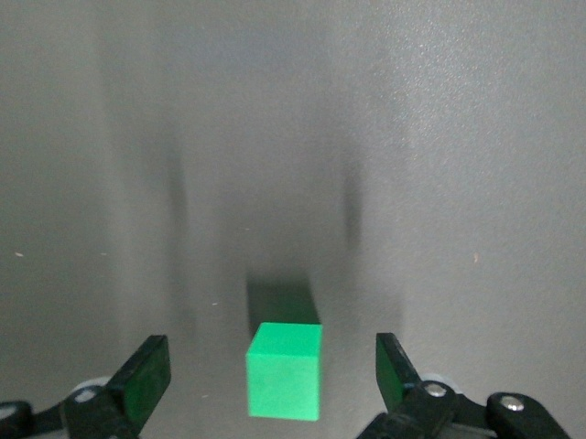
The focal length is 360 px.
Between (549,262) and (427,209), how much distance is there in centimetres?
6.9

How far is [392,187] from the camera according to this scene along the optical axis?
184 mm

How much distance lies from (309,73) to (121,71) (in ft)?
0.331

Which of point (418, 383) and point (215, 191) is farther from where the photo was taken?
point (215, 191)

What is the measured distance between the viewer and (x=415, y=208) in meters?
0.184

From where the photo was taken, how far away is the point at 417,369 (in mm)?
199

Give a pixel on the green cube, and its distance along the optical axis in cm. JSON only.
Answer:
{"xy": [286, 370], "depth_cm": 17.3}

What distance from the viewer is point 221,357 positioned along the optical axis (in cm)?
21.2

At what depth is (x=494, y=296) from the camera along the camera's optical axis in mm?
187

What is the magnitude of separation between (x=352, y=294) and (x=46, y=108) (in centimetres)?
20.0

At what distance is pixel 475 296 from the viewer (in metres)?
0.189

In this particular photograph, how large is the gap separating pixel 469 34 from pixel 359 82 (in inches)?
2.17

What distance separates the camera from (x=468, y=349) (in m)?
0.194

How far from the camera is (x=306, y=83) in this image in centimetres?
17.9

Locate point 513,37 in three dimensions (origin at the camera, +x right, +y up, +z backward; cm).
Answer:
(10.2, 8.7, -16.5)

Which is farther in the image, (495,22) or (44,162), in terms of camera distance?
(44,162)

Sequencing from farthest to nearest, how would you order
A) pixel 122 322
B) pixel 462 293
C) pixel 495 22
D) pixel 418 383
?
pixel 122 322 → pixel 462 293 → pixel 495 22 → pixel 418 383

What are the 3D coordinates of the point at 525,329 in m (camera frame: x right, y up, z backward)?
(0.123, -0.057, -0.189)
